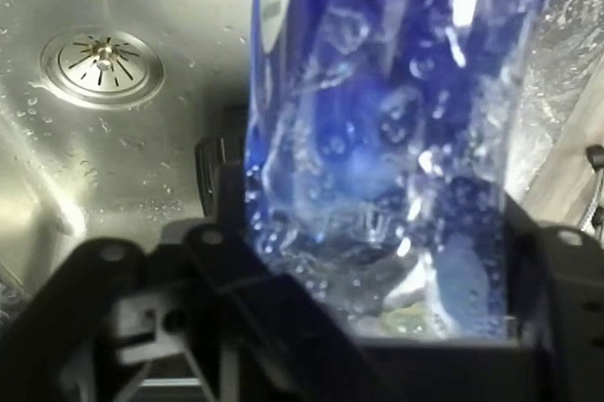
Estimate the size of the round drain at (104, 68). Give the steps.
True span ≈ 11.1 cm
Opposite edges: (43, 68), (162, 68)
Span in the image = 162 - 43 = 119 px
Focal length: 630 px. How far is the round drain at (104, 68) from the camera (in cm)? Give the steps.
Distance from the camera = focal length * true span / span in the image = 630 * 11.1 / 119 = 58.8 cm
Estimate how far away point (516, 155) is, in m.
0.441
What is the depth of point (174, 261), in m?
0.122
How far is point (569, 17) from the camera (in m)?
0.335
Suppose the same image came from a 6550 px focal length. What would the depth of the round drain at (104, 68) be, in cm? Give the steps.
Distance from the camera = focal length * true span / span in the image = 6550 * 11.1 / 119 = 611.0 cm
